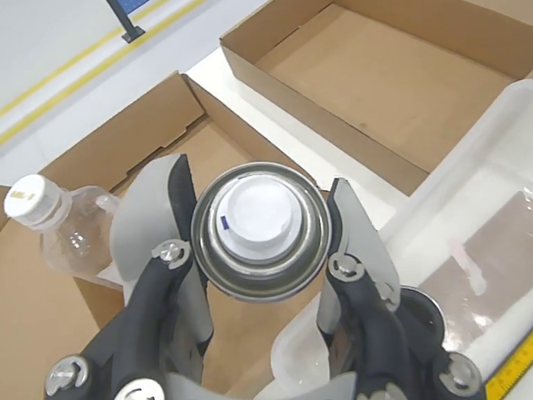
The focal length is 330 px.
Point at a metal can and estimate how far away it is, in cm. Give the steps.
Position in the image: (262, 223)
Edge pixels: (191, 231), (330, 231)
Size in the image = 330 - 191 = 139 px
Physical size ≈ 4.7 cm
Depth = focal length × physical size / size in the image = 330 × 4.7 / 139 = 11.2 cm
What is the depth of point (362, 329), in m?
0.078
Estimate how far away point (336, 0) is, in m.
0.505
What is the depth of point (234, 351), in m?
0.297
